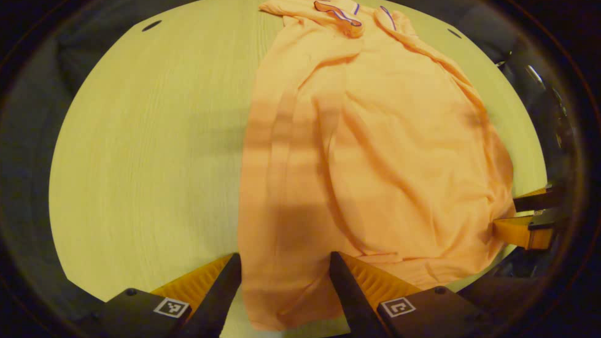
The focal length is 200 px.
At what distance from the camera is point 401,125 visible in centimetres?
18.3

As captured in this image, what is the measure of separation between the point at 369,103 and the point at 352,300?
192 mm

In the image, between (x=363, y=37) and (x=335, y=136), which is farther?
(x=363, y=37)

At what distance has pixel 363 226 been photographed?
0.148m

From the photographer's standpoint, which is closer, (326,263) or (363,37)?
(326,263)

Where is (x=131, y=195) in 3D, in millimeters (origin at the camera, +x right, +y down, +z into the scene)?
(-171, 29, 144)

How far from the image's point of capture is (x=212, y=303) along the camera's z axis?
2.72 inches

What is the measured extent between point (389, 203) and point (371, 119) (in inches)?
3.59

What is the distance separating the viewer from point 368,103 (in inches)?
7.24

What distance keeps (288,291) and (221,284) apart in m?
0.065

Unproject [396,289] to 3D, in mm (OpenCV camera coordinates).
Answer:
(58, 77, 83)

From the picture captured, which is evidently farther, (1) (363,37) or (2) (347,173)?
(1) (363,37)

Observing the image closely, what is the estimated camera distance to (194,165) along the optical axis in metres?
0.156

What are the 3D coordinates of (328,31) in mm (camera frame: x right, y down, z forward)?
(45, -229, 219)

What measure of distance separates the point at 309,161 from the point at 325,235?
70mm

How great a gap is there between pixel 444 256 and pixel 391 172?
125 mm

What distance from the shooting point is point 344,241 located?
0.147m

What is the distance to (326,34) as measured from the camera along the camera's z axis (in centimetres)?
21.6

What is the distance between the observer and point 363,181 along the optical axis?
0.525ft

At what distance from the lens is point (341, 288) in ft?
0.343

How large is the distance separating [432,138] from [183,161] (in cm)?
25.8
